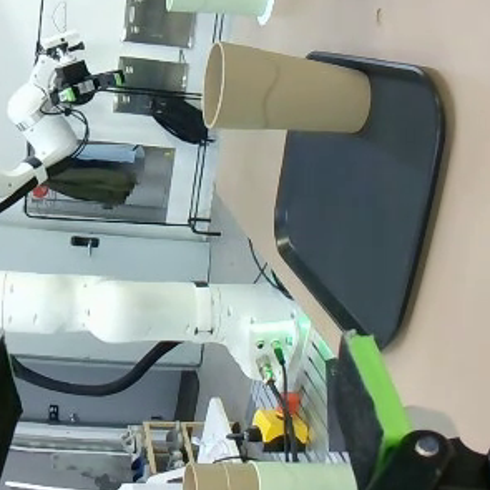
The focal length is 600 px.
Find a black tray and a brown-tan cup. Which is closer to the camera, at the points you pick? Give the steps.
Black tray: pixel (352, 210), depth ≈ 60.1 cm
Brown-tan cup: pixel (256, 88), depth ≈ 54.6 cm
Compare the depths: 54.6 < 60.1
Answer: brown-tan cup
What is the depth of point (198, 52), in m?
4.286
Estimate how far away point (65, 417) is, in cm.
516.1
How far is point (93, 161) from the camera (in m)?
4.294
